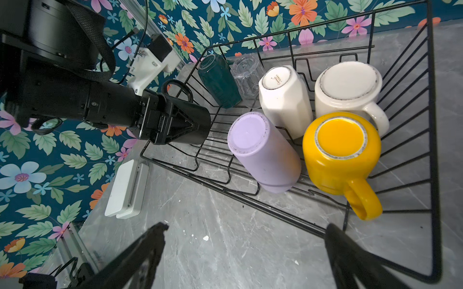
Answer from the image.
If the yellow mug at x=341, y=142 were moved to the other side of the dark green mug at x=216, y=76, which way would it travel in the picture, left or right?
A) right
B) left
B
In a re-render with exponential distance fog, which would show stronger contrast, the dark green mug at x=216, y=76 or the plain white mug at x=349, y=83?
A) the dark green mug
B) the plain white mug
B
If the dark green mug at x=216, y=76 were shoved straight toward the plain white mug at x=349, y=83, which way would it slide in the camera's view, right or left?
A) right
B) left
A
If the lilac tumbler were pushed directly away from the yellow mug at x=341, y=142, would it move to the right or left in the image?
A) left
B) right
A
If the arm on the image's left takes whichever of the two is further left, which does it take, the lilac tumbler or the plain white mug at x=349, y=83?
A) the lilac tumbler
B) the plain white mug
A
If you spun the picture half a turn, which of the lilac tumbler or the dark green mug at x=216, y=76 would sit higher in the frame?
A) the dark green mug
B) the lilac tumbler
B
